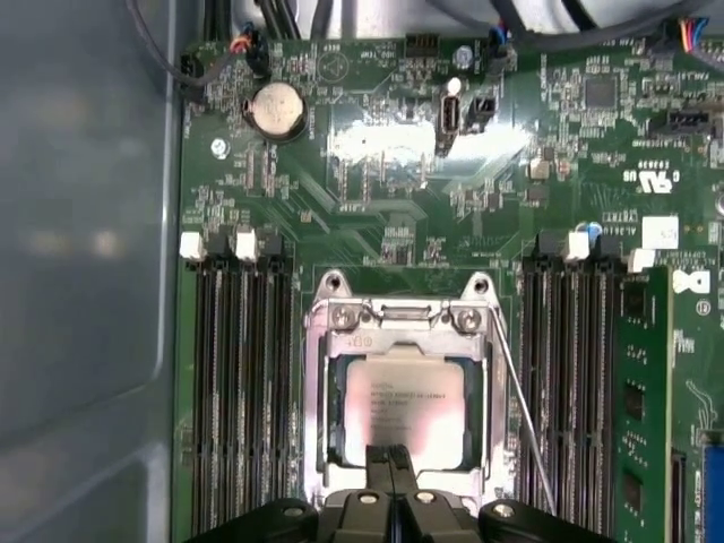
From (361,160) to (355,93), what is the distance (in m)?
0.03

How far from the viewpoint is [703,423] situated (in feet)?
0.54

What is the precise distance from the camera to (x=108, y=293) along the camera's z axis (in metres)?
0.14

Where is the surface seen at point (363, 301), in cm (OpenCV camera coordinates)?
(0.1, 0.9, 16.7)

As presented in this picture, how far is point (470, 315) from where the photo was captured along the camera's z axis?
0.16 m

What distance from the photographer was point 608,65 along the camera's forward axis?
168 mm

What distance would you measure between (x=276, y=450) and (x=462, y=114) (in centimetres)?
14.7

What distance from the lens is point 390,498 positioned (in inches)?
4.61

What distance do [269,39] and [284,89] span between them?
0.04 metres

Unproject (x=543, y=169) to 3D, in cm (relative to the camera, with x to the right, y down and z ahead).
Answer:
(6.8, -4.0, 16.7)

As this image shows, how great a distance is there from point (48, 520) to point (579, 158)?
205 mm

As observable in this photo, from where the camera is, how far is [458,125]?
0.16 metres

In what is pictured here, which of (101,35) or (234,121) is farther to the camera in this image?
(234,121)

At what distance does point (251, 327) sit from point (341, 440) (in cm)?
5.4

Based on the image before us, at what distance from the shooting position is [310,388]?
0.17 meters

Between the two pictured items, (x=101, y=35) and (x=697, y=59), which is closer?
(x=101, y=35)

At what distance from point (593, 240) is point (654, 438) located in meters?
0.07

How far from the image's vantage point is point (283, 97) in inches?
6.68

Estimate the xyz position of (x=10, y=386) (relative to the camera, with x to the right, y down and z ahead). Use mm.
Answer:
(-82, 26, 103)

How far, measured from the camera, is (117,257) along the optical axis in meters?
0.14
